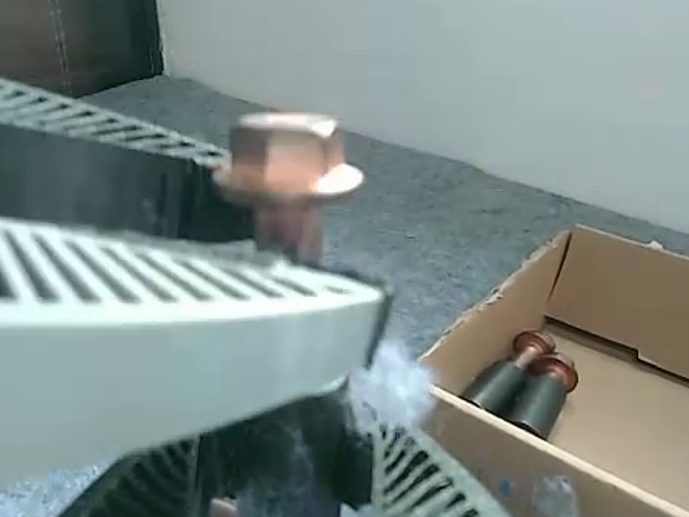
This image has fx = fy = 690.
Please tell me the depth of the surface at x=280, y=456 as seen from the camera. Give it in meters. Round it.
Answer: 0.11 m
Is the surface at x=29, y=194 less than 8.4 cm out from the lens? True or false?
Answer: false
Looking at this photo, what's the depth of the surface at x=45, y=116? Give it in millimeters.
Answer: 111 mm
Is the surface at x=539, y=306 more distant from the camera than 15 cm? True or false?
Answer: true
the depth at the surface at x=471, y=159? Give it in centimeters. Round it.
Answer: 55 cm
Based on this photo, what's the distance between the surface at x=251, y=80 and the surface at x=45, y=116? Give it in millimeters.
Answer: 597 mm
